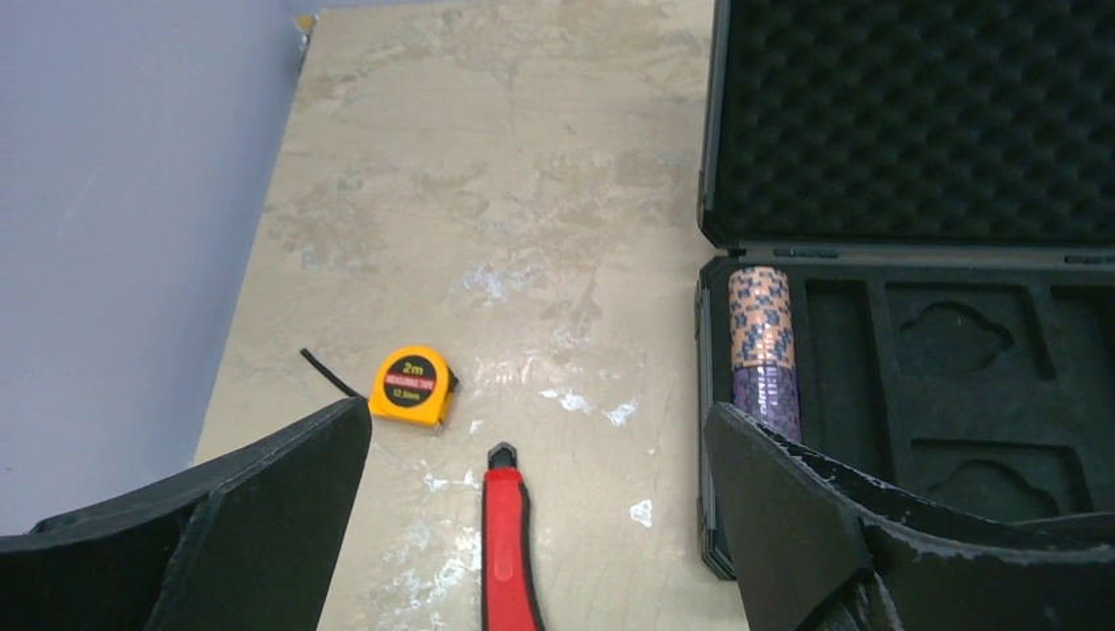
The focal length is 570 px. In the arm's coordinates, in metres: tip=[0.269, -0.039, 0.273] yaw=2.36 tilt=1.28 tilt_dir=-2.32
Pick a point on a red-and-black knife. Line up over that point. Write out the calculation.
Red-and-black knife: at (513, 594)
Going straight down, the gripper lands at: (588, 520)
Offset right in the picture ≈ -0.046 m
Offset up in the picture ≈ -0.046 m
Picture right, in the arm's axes = (cos(yaw), sin(yaw)) = (cos(2.36), sin(2.36)) = (-0.710, 0.704)
Picture up, in the arm's axes = (-sin(yaw), cos(yaw)) = (-0.704, -0.710)
Move = offset right · picture right + offset up · picture up = -0.046 · (-0.710, 0.704) + (-0.046) · (-0.704, -0.710) = (0.065, 0.000) m
New position = tip + move = (0.269, -0.039) + (0.065, 0.000) = (0.334, -0.039) m
Length of the move = √(0.065² + 0.000²) = 0.065 m
Lined up already (within 0.02 m)? 0.065 ≥ 0.02, so no
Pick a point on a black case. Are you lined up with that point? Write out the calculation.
Black case: at (907, 176)
Going straight down, the gripper lands at: (588, 520)
Offset right in the picture ≈ 0.225 m
Offset up in the picture ≈ 0.213 m
Picture right, in the arm's axes = (cos(yaw), sin(yaw)) = (cos(2.36), sin(2.36)) = (-0.710, 0.704)
Picture up, in the arm's axes = (-sin(yaw), cos(yaw)) = (-0.704, -0.710)
Move = offset right · picture right + offset up · picture up = 0.225 · (-0.710, 0.704) + 0.213 · (-0.704, -0.710) = (-0.310, 0.007) m
New position = tip + move = (0.269, -0.039) + (-0.310, 0.007) = (-0.041, -0.032) m
Length of the move = √((-0.310)² + 0.007²) = 0.310 m
Lined up (within 0.02 m)? 0.310 ≥ 0.02, so no
